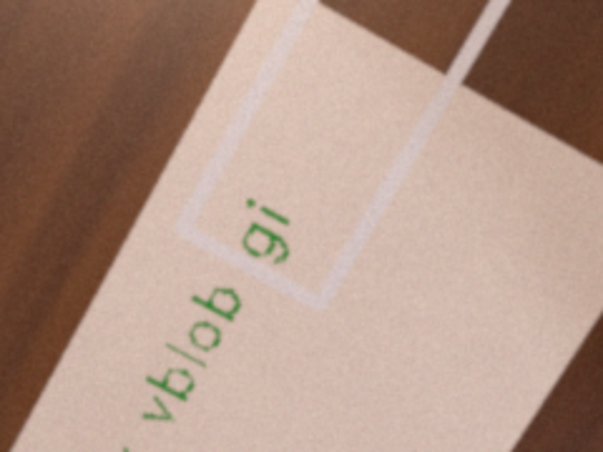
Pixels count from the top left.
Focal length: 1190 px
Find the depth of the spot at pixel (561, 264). 11.0 centimetres
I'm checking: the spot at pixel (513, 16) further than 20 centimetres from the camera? no
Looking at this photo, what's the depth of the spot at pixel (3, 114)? 11.1 centimetres
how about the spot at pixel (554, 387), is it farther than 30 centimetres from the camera no
